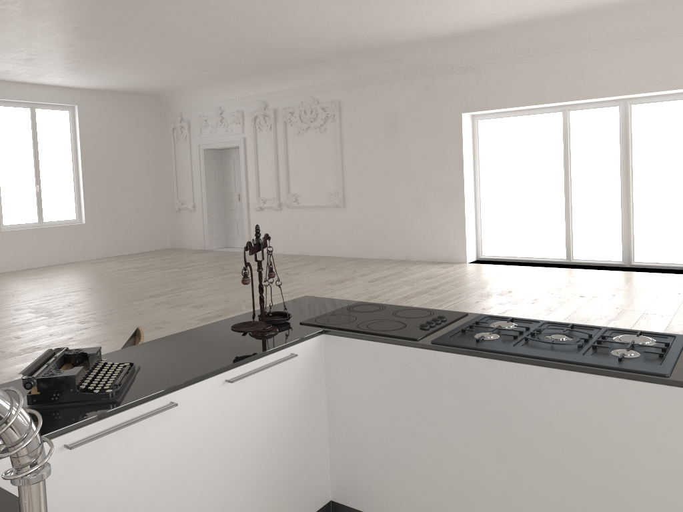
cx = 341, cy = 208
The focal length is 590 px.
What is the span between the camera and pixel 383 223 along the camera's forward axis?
11210mm

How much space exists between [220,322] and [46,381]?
1082mm

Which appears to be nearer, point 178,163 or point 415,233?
point 415,233

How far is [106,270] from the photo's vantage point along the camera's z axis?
37.4ft

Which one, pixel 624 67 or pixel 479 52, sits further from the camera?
pixel 479 52

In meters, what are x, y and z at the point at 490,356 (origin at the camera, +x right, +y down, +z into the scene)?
(0.55, 0.54, 2.18)

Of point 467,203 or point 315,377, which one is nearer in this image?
point 315,377

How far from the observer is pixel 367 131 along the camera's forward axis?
37.0 feet

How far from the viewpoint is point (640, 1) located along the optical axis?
8062 mm

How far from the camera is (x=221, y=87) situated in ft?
43.4

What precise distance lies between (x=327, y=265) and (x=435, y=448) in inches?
334

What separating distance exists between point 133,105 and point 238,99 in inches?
113

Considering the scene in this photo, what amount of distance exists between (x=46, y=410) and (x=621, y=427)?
1825mm

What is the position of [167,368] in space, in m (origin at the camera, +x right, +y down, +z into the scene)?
(-0.64, 0.59, 2.17)

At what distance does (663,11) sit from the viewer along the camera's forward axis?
26.7 feet

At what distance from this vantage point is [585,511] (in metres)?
2.01

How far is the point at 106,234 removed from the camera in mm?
13603

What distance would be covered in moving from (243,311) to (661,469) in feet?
18.9

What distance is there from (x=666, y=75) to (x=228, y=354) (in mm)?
8172

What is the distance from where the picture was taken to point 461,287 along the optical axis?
808 cm

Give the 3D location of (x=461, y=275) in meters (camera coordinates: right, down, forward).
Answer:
(1.85, 1.02, 9.08)

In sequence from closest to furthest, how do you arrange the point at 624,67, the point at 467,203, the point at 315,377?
the point at 315,377, the point at 624,67, the point at 467,203

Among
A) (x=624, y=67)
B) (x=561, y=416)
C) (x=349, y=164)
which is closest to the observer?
(x=561, y=416)
